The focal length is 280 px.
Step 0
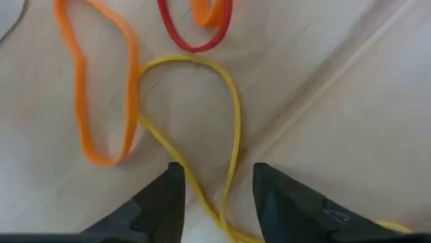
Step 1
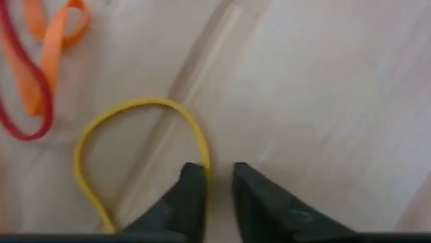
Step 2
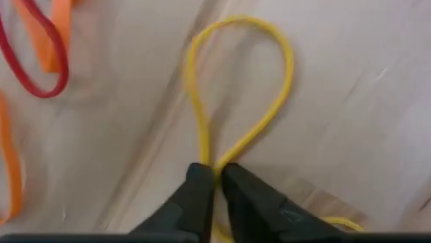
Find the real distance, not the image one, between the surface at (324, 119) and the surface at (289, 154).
16 mm
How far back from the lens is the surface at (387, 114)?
96 mm
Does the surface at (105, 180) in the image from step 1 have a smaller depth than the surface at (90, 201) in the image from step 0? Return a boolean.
True
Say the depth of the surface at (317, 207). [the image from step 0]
71 mm
